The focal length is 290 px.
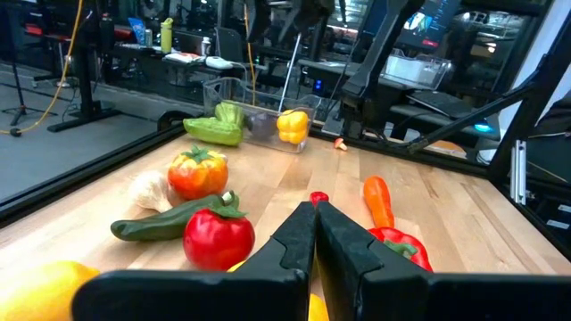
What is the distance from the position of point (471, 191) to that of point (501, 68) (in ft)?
12.620

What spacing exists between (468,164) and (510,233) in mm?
292

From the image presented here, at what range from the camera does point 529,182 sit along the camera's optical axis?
70.7cm

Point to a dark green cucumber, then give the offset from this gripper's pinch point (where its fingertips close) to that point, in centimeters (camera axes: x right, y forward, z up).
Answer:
(169, 218), offset (-14.4, 21.7, -4.4)

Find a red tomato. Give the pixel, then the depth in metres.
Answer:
(219, 240), 0.278 metres

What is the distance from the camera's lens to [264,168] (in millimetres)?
551

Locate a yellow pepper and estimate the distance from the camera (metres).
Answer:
(292, 127), 0.622 metres

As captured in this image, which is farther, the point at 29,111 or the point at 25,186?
the point at 29,111

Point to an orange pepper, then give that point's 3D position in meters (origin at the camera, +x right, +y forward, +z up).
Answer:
(198, 172), at (-0.120, 0.387, -0.012)

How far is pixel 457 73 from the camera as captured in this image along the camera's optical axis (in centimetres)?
365.3

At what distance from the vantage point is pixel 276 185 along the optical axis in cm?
49.7

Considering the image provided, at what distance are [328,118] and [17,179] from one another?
200.7 centimetres

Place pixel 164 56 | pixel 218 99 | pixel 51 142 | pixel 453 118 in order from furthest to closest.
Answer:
pixel 51 142, pixel 164 56, pixel 453 118, pixel 218 99

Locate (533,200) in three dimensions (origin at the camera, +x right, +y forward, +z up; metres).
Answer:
(0.603, 0.701, -0.090)

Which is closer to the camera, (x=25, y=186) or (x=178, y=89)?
(x=25, y=186)

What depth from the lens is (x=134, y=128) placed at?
2.809 meters

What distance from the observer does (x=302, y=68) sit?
123.7 centimetres

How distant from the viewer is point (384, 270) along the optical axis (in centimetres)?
5.8

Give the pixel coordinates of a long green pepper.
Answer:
(214,131)

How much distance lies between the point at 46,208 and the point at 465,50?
4326mm

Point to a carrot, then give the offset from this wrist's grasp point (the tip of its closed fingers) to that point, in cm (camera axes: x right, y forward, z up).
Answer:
[377, 200], offset (13.0, 34.3, -3.8)

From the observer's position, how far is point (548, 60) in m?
0.599

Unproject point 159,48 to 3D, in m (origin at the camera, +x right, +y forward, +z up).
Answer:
(-0.981, 2.182, 0.876)
